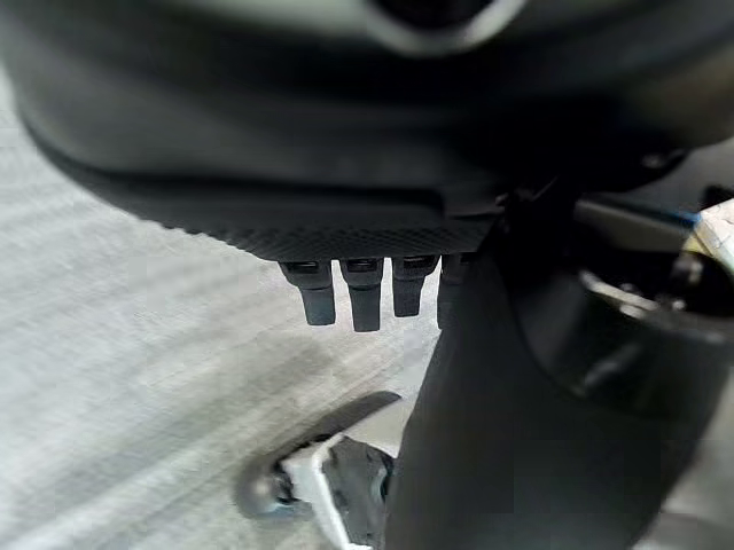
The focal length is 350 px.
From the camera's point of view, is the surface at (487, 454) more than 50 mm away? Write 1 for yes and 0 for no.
1
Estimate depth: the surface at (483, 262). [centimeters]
approximately 6.8 cm
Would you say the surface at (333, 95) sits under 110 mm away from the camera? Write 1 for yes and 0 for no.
1
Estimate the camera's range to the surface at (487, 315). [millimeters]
approximately 66 mm
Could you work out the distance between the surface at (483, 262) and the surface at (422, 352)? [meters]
approximately 0.396 m
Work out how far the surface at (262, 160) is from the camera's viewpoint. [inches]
approximately 2.1 in
